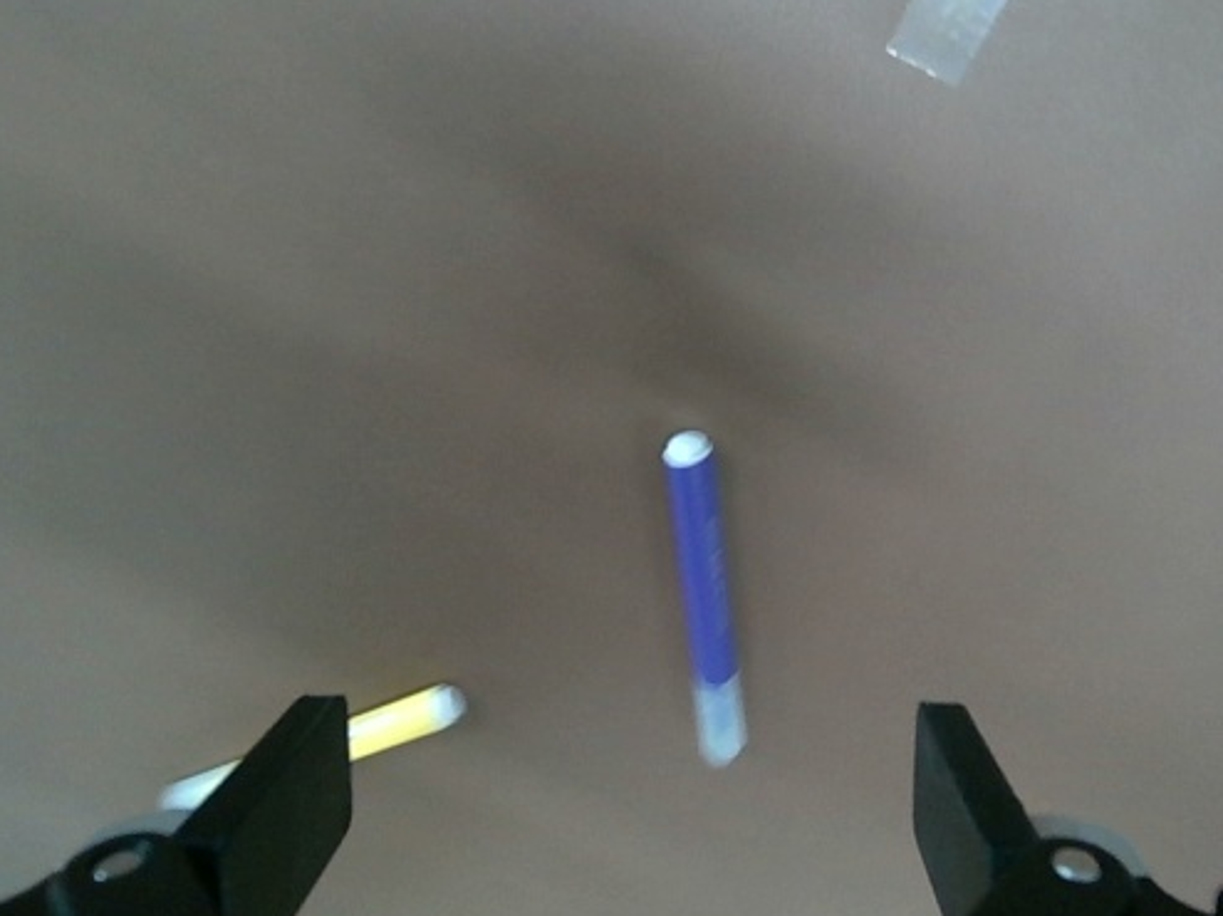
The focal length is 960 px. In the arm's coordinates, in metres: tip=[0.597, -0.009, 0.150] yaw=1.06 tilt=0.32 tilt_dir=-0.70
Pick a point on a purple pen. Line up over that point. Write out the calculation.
Purple pen: at (691, 454)
Where the gripper would land: (691, 357)
Offset right in the picture ≈ 0.000 m
Offset up in the picture ≈ -0.032 m
Picture right, in the arm's axes = (cos(yaw), sin(yaw)) = (cos(1.06), sin(1.06)) = (0.489, 0.872)
Picture up, in the arm's axes = (-sin(yaw), cos(yaw)) = (-0.872, 0.489)
Move = offset right * picture right + offset up * picture up = 0.000 * (0.489, 0.872) + (-0.032) * (-0.872, 0.489) = (0.028, -0.016) m
Target = tip + move = (0.597, -0.009) + (0.028, -0.016) = (0.625, -0.025) m
Distance to move = sqrt(0.028^2 + (-0.016)^2) = 0.032 m
Lined up to begin with (within 0.02 m)? 0.032 >= 0.02, so no
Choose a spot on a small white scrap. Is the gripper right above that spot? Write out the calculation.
Small white scrap: at (954, 3)
Where the gripper would land: (691, 357)
Offset right in the picture ≈ 0.076 m
Offset up in the picture ≈ 0.107 m
Picture right, in the arm's axes = (cos(yaw), sin(yaw)) = (cos(1.06), sin(1.06)) = (0.489, 0.872)
Picture up, in the arm's axes = (-sin(yaw), cos(yaw)) = (-0.872, 0.489)
Move = offset right * picture right + offset up * picture up = 0.076 * (0.489, 0.872) + 0.107 * (-0.872, 0.489) = (-0.056, 0.119) m
Target = tip + move = (0.597, -0.009) + (-0.056, 0.119) = (0.541, 0.110) m
Distance to move = sqrt((-0.056)^2 + 0.119^2) = 0.132 m
Lined up (within 0.02 m)? 0.132 >= 0.02, so no
